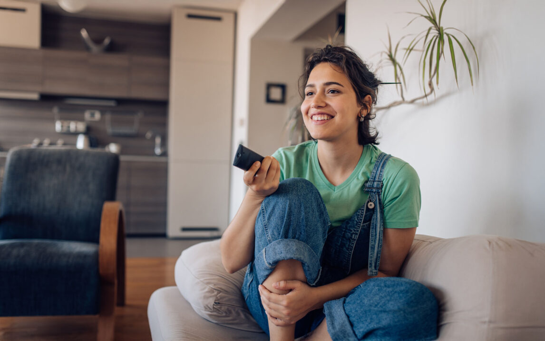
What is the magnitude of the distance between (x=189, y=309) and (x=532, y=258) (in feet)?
3.68

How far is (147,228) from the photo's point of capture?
518cm

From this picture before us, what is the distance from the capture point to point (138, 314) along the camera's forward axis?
98.0 inches

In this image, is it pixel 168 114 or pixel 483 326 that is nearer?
pixel 483 326

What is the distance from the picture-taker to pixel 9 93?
4.90 m

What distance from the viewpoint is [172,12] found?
5.09m

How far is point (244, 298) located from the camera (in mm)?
1525

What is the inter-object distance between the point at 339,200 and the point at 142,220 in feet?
13.8

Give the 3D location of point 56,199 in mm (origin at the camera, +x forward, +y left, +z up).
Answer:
(2381, 1169, -156)

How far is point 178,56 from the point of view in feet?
16.5

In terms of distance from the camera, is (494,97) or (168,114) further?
(168,114)

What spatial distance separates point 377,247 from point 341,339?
29 centimetres

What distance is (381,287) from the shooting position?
110 centimetres

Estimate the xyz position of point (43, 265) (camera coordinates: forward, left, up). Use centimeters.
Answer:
(188, 98, -40)

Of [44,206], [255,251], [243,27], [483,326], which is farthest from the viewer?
[243,27]

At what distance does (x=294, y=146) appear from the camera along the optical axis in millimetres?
1561

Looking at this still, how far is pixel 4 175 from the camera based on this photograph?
238cm

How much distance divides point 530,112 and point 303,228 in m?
0.85

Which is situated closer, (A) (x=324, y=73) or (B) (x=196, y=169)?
(A) (x=324, y=73)

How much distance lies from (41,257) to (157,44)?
14.0ft

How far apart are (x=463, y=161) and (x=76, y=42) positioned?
5.09m

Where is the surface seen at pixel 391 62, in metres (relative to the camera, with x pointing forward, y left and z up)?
(2.26, -0.61, 0.56)

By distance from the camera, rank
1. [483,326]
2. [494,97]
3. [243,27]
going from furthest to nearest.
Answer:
[243,27], [494,97], [483,326]
